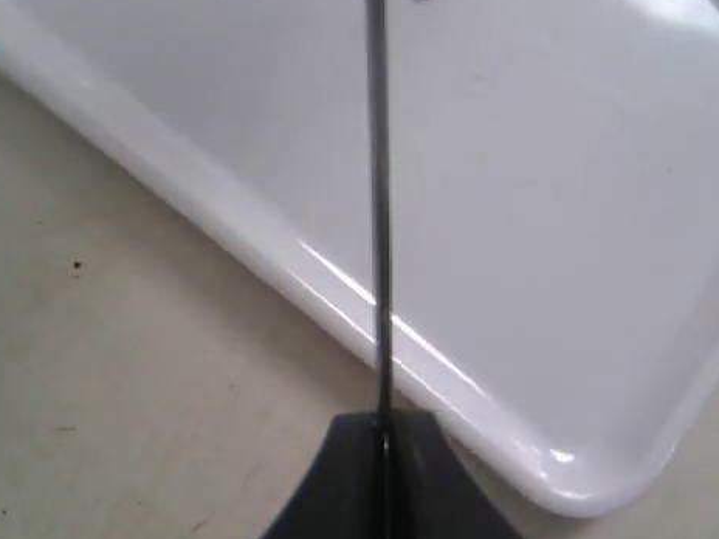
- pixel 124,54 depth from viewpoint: 0.224 meters.
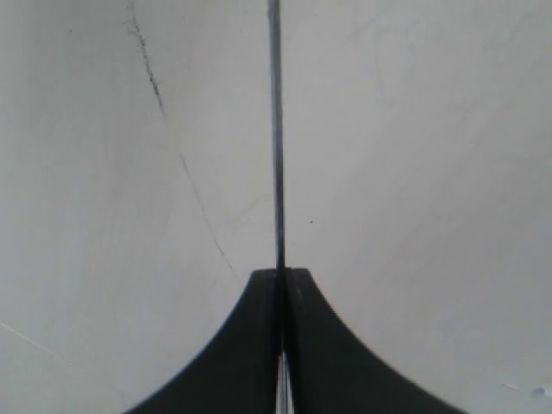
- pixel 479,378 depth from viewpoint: 0.260 meters.
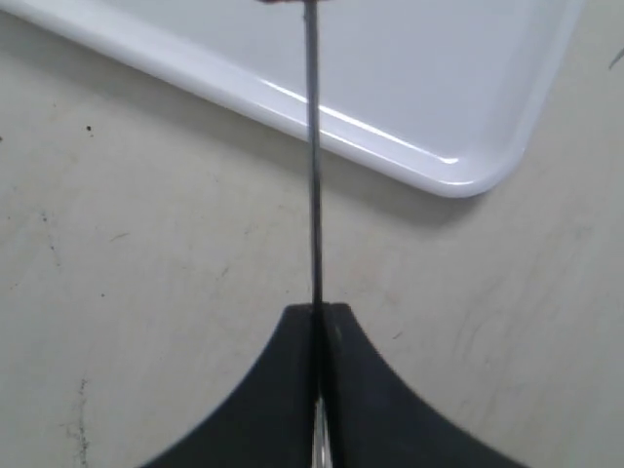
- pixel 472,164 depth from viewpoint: 0.216 meters.
